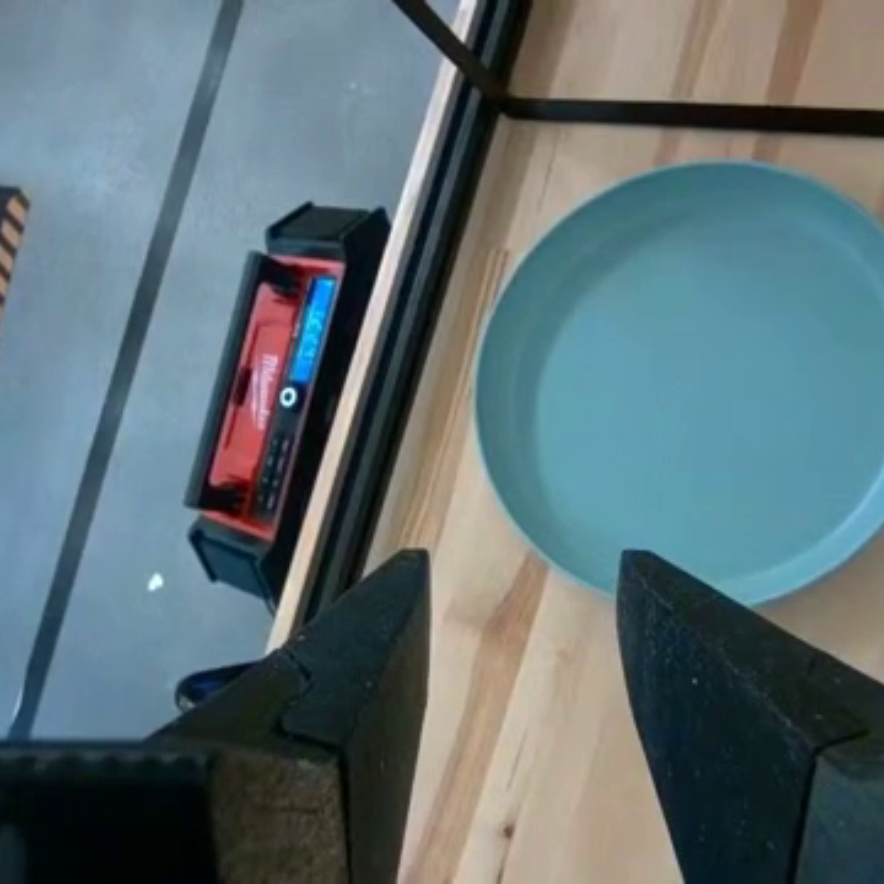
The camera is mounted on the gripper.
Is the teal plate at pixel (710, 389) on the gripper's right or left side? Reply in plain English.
Right for the teal plate.

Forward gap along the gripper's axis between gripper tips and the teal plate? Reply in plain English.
22.7 centimetres forward.

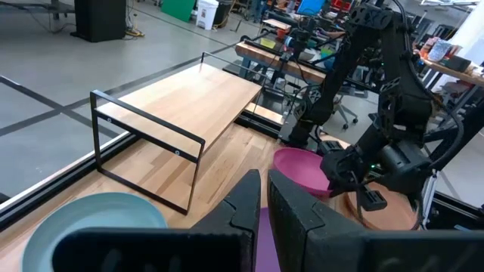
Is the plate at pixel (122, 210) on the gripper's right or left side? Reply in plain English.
Left for the plate at pixel (122, 210).

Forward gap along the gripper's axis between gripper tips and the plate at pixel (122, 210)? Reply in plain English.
26.1 centimetres forward.

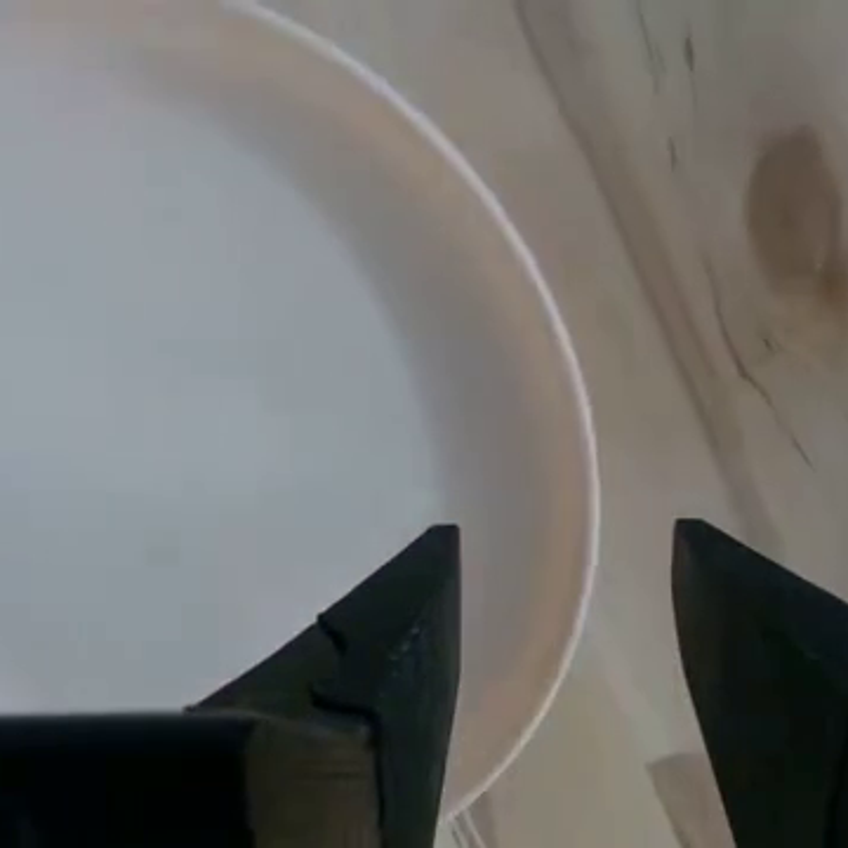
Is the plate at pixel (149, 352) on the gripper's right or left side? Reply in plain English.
Left for the plate.

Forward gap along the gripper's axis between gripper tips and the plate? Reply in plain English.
6.0 centimetres forward.

